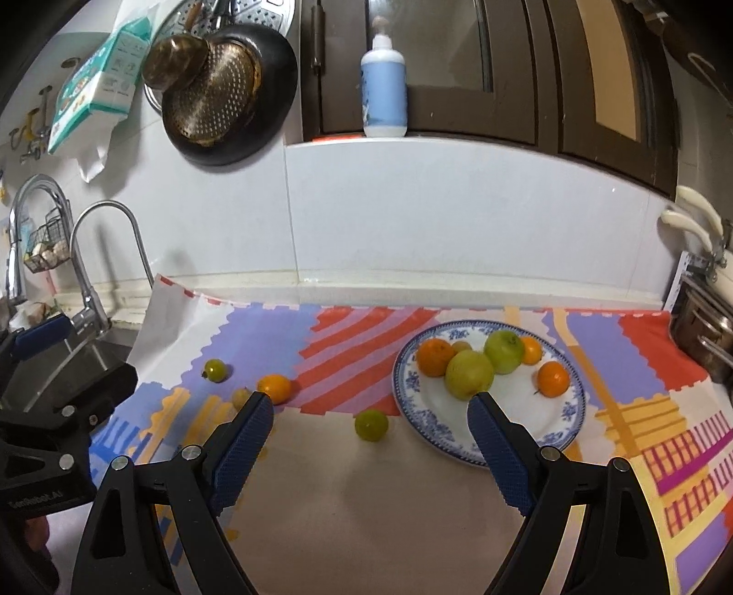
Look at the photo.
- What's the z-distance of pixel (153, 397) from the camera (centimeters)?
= 26.4
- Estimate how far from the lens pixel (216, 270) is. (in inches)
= 16.8
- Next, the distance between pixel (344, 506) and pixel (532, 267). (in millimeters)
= 391
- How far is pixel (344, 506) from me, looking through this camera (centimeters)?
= 17.9
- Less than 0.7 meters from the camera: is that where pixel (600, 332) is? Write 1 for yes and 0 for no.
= 1
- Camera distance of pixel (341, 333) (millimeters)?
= 375
